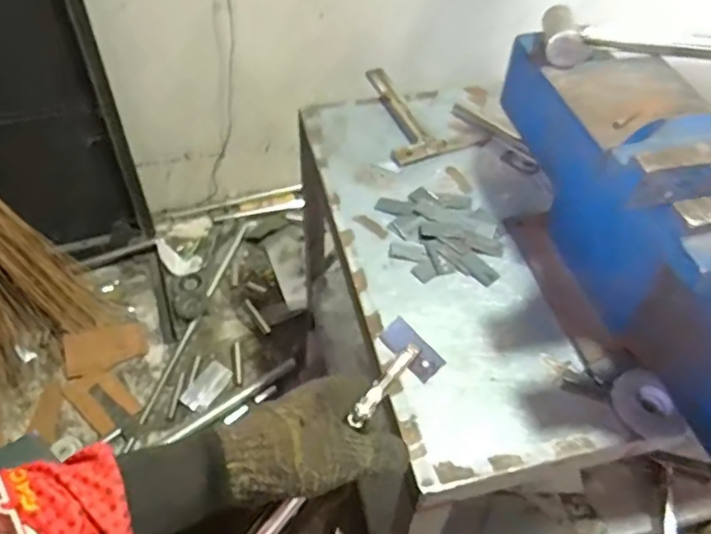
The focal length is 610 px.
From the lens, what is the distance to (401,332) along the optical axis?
0.449 meters

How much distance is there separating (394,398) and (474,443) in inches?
3.50

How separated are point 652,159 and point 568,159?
0.212 m

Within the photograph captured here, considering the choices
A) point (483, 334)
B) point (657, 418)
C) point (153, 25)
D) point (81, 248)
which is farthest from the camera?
point (81, 248)

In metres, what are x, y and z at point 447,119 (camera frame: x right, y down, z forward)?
(0.136, -0.218, 0.894)

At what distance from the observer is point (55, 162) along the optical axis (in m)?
1.154

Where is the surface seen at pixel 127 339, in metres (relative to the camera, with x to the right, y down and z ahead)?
(-0.450, 0.144, 1.197)

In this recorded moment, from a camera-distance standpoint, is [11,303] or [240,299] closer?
[11,303]

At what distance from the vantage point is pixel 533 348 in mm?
646

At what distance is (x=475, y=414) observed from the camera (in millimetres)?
593

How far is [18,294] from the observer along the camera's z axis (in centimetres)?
114.2

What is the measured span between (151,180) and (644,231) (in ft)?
3.631

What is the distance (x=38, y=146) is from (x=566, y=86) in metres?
0.932

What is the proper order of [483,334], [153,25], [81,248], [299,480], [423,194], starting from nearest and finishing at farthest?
[299,480] < [483,334] < [423,194] < [153,25] < [81,248]

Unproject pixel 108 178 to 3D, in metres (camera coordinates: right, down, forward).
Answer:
(-0.501, -0.179, 1.229)

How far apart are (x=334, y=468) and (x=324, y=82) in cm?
108.6

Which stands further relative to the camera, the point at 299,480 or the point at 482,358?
the point at 482,358

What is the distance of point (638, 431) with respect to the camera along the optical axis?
0.583m

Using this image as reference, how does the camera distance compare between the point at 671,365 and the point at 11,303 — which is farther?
the point at 11,303

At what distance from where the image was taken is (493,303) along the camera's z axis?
0.685 meters

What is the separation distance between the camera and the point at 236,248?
1.373 metres

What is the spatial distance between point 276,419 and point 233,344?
0.843m

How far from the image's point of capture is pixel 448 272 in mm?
708
